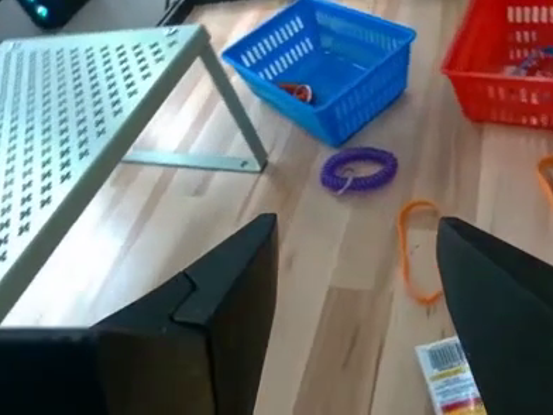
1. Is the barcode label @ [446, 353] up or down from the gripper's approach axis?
The gripper should go down.
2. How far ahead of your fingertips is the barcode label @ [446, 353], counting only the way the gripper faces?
Still 9.6 cm.
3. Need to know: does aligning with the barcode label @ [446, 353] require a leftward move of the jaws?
no
